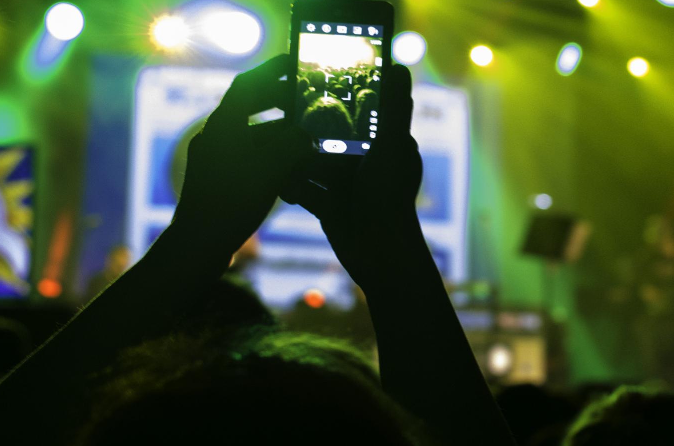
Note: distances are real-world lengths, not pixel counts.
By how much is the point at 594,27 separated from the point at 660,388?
6065 millimetres

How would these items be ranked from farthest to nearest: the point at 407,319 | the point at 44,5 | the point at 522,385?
the point at 44,5, the point at 522,385, the point at 407,319

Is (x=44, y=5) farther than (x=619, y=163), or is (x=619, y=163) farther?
(x=619, y=163)

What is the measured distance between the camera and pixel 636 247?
31.3 ft

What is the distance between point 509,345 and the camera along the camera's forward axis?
25.2 feet

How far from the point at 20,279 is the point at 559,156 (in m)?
5.95

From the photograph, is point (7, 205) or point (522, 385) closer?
point (522, 385)

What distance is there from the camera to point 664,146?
30.4 ft

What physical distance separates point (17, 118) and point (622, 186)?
6.51 m

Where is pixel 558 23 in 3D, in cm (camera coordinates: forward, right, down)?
(746, 191, -173)

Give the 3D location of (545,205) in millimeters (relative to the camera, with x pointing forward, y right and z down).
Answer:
(9775, 2352, -199)

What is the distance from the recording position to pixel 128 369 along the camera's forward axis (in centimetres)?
65

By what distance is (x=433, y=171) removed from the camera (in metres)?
8.59

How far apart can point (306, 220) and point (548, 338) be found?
251 cm

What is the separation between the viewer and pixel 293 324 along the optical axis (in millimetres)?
6543

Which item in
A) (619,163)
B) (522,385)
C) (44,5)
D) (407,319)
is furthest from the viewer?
(619,163)

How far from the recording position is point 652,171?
9.40m

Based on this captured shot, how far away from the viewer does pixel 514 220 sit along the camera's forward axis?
9870mm

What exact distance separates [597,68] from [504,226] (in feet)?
7.04

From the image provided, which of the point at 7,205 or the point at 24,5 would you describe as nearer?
the point at 24,5

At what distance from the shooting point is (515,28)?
8.15 metres

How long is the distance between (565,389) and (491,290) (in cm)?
360

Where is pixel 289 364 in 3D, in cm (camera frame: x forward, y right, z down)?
(55, -3, 9)
